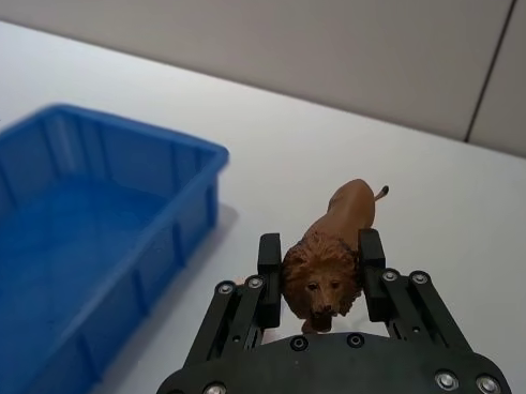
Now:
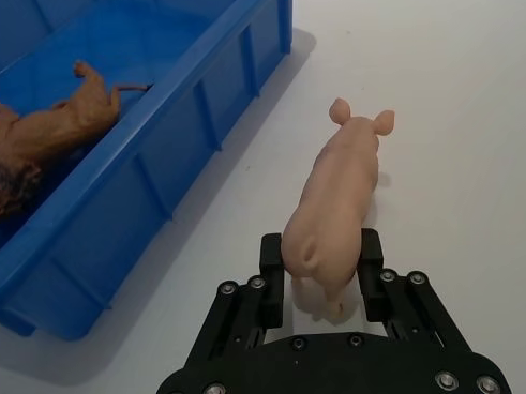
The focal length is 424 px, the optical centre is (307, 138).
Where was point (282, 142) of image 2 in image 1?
[201, 307]
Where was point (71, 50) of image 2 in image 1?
[32, 225]
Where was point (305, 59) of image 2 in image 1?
[229, 230]
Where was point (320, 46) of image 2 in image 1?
[241, 220]
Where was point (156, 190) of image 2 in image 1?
[92, 356]
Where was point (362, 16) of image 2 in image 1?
[277, 193]
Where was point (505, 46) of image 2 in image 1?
[385, 218]
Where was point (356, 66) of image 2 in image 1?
hidden
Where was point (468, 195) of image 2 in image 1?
hidden
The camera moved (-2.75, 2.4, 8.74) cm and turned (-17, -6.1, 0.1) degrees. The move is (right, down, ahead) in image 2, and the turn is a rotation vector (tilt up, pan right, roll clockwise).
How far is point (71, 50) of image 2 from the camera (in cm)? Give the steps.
In image 1: (32, 225)
Lens distortion: small
Without the rotation = (32, 225) rotated by (17, 6.1, -0.1) degrees = (96, 97)
Disparity in y = 97 - 50 = 47 px
Pixels from centre = 97 - 138 = -41 px
Depth = (focal length · move down - pixels from centre · move ahead) / disparity = (424 · 2.4 - (-41) · 8.74) / 47 = (1017.6 - (-358.34)) / 47 = 1375.94 / 47 = 29.3 cm
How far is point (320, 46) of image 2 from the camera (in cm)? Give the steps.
In image 1: (241, 220)
Lens distortion: small
Without the rotation = (241, 220) rotated by (17, 6.1, -0.1) degrees = (288, 93)
Disparity in y = 93 - 46 = 47 px
Pixels from centre = 93 - 138 = -45 px
Depth = (focal length · move down - pixels from centre · move ahead) / disparity = (424 · 2.4 - (-45) · 8.74) / 47 = (1017.6 - (-393.3)) / 47 = 1410.9 / 47 = 30.0 cm
